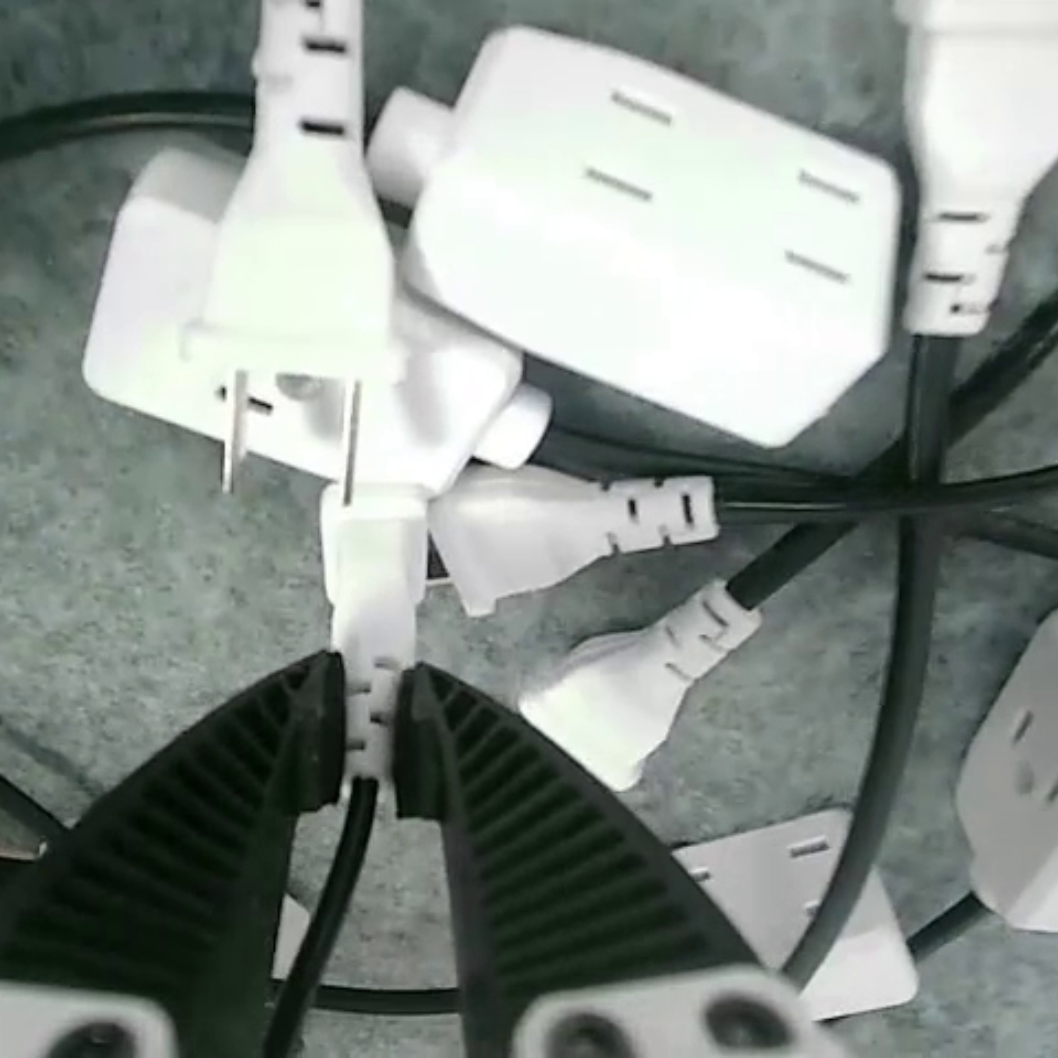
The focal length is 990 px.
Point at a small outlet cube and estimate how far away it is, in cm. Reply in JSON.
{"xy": [1050, 774], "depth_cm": 14.8}
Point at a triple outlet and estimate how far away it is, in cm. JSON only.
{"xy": [668, 219], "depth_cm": 10.2}
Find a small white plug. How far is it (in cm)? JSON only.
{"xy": [375, 565], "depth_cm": 12.9}
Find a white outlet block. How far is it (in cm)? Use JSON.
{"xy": [139, 307], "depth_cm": 11.6}
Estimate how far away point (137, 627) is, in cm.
17.6
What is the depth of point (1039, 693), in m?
0.151
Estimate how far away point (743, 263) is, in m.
0.102
